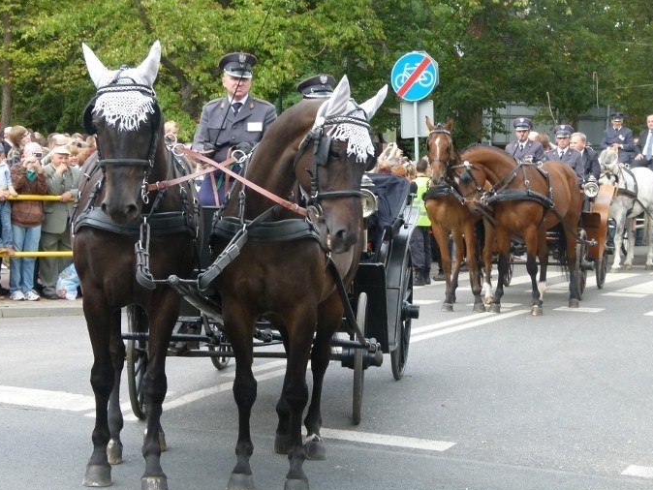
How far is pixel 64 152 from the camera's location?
14.6 m

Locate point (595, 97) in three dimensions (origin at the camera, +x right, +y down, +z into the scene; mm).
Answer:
(8046, -4422, 32555)

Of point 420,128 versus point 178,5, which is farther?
point 178,5

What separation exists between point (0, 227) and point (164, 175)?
28.0ft

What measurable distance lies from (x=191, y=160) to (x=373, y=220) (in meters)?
1.49

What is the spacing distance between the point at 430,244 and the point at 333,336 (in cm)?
1284

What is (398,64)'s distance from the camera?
16.8 metres

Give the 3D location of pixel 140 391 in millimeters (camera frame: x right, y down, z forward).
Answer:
(-1290, 1021, 7568)

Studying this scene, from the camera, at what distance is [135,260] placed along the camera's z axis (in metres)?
5.80

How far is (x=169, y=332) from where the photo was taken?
596cm

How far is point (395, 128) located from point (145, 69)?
2421cm

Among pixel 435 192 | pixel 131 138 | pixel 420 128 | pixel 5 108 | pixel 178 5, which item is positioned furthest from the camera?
pixel 5 108

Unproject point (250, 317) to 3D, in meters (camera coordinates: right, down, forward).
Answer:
(-0.41, 0.39, 5.91)

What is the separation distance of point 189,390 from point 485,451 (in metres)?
2.70

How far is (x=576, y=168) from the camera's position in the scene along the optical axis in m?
16.7

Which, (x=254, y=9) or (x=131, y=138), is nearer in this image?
(x=131, y=138)

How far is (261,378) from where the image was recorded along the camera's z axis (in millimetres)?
9064

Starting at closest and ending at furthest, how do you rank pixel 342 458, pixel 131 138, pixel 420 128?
pixel 131 138
pixel 342 458
pixel 420 128

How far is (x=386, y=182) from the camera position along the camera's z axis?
8.22 meters

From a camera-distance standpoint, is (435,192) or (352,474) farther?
(435,192)

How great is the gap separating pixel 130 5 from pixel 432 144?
41.2 ft

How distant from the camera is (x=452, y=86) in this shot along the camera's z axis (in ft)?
98.3

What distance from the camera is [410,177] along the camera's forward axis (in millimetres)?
17779
